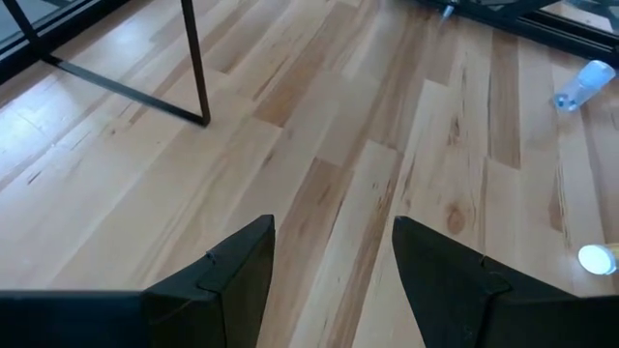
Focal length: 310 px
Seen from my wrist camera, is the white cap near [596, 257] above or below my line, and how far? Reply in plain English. 0.123 m down in the wrist view.
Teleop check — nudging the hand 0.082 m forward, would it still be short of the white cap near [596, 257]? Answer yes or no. yes
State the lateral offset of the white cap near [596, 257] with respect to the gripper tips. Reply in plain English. From here, 0.268 m right.
